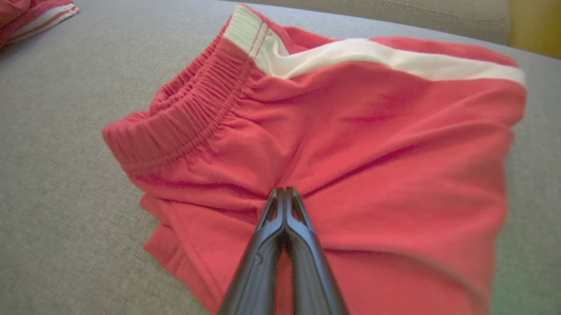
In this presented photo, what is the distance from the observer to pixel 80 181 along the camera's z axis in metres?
0.13

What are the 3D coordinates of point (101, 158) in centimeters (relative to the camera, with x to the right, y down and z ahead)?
(-11.7, -1.1, 13.8)

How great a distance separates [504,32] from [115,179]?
0.55 metres

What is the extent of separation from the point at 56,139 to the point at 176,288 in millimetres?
149

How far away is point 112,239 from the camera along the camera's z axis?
0.11 m

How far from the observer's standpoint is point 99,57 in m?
0.21

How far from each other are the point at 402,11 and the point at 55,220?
0.49 m

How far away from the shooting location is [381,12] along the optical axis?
34.9 centimetres

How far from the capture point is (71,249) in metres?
0.11

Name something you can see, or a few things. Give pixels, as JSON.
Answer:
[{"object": "red white-striped shorts", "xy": [372, 144]}]

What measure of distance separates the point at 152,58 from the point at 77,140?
0.10 m

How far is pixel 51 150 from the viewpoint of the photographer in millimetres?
146

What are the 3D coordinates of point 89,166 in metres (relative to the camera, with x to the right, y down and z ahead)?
(-0.123, -0.006, 0.136)

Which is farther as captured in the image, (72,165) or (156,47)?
(156,47)

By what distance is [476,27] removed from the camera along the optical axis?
0.32 metres

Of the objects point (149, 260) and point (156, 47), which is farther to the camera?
point (156, 47)

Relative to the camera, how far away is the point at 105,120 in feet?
0.52

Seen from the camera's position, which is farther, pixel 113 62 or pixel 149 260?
pixel 113 62
